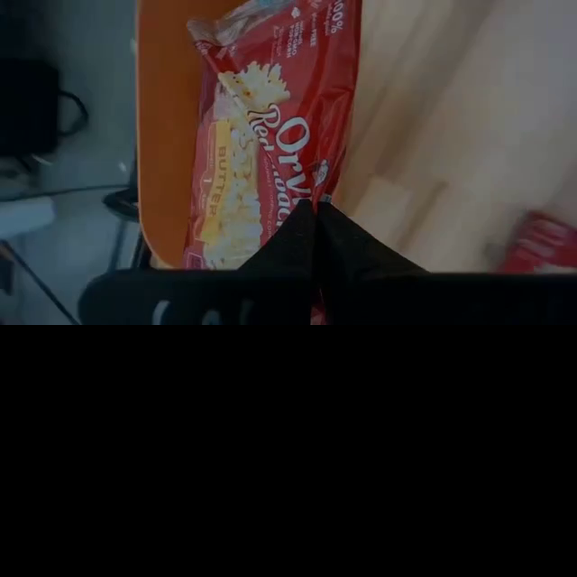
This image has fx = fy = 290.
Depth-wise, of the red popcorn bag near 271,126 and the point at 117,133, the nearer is the red popcorn bag near 271,126.
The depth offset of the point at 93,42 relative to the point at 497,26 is 149.0 cm.
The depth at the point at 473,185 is 25.9 cm.
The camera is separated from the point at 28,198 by 205.1 cm.
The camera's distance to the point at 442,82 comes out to 25.9 cm.
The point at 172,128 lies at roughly 28.7 cm from the camera.
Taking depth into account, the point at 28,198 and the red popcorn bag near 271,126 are 268.8 cm apart.
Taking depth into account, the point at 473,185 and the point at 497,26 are 13.5 cm apart.
